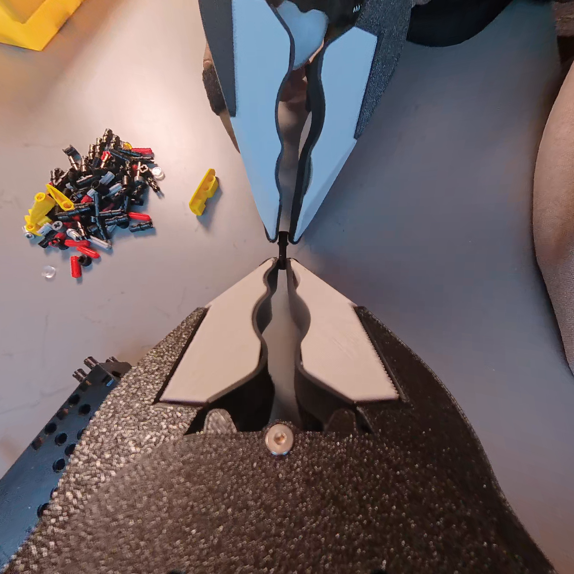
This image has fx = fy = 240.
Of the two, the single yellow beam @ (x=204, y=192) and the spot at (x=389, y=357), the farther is the single yellow beam @ (x=204, y=192).
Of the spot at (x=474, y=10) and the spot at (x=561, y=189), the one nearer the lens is the spot at (x=561, y=189).
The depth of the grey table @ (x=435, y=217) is 17.1 cm.
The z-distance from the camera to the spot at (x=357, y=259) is 16.6 cm.
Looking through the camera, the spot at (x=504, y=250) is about 16.2 cm away.
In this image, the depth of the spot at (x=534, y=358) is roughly 14.3 cm.
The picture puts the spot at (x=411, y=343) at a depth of 14.9 cm.
